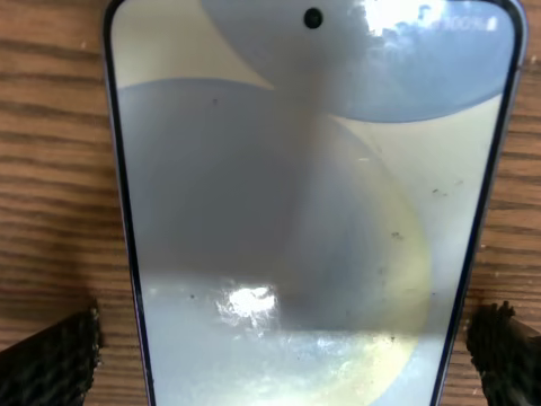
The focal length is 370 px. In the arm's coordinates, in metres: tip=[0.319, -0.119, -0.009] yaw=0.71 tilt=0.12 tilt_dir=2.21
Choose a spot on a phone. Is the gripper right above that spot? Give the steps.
Phone: pixel (310, 112)
Spot straight below the gripper: (271, 331)
Gap right in the image ~ 0.009 m
Gap up in the image ~ 0.056 m
Image right, in the arm's axes = (cos(yaw), sin(yaw)) = (cos(0.71), sin(0.71)) = (0.758, 0.652)
Image up, in the arm's axes = (-sin(yaw), cos(yaw)) = (-0.652, 0.758)
Move = gap right * image right + gap up * image up = 0.009 * (0.758, 0.652) + 0.056 * (-0.652, 0.758) = (-0.030, 0.048) m
Goal = tip + move = (0.319, -0.119) + (-0.030, 0.048) = (0.289, -0.071) m
Length of the move = sqrt((-0.030)**2 + 0.048**2) = 0.057 m
Lined up (within 0.02 m)? 0.057 >= 0.02, so no
